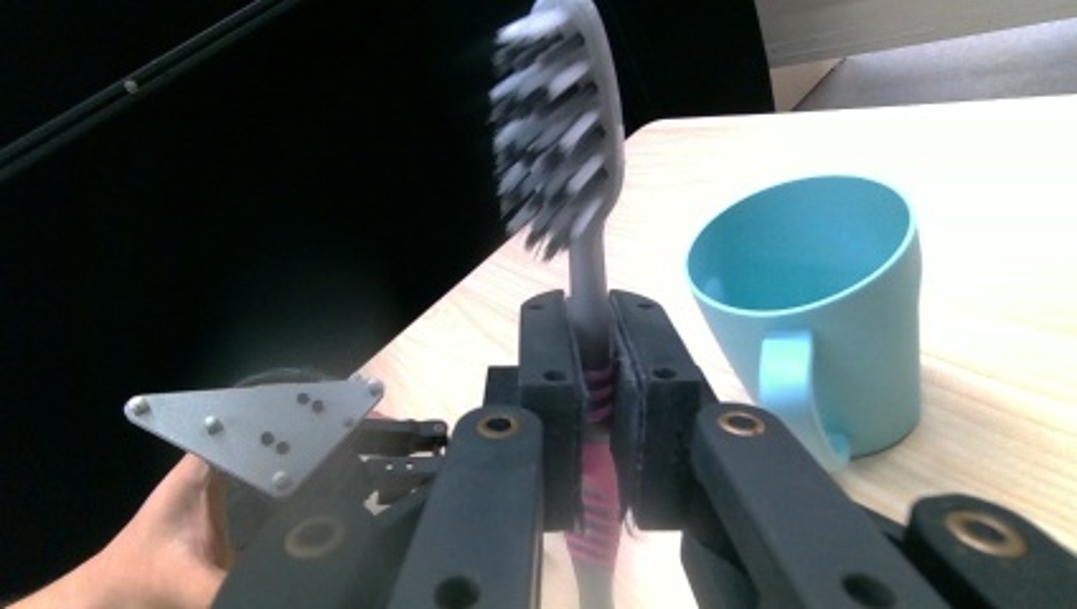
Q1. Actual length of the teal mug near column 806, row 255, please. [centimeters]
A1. 12.1 cm

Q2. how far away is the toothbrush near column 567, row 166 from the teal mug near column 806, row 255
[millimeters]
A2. 221 mm

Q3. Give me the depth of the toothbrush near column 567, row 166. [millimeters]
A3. 79 mm

